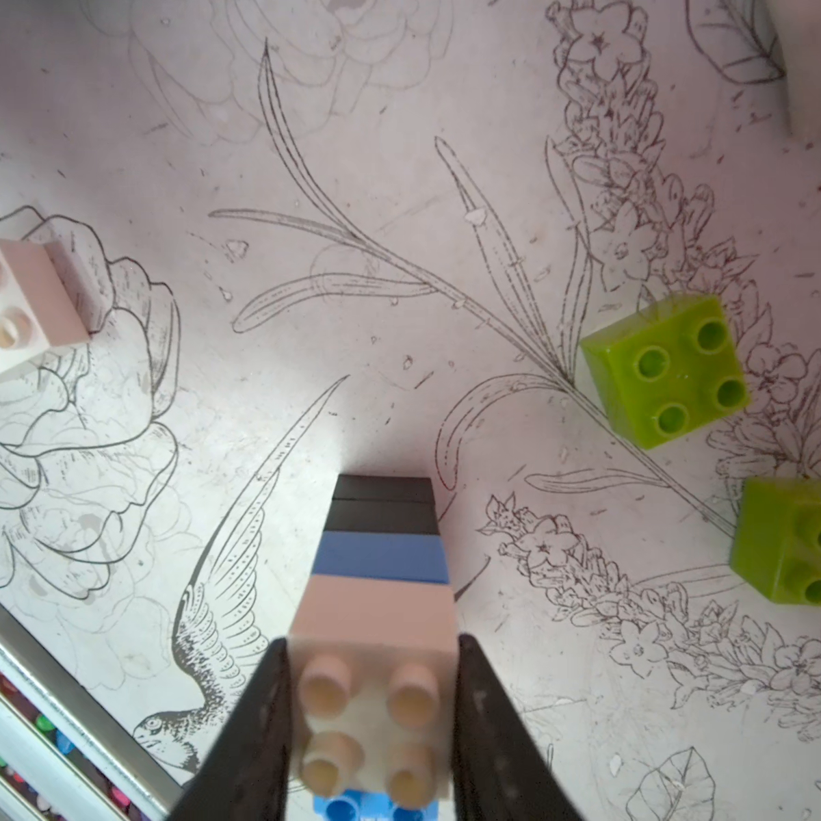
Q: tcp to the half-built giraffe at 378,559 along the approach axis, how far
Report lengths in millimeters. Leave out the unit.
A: 21
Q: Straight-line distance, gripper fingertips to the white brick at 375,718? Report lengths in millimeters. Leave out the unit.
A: 11
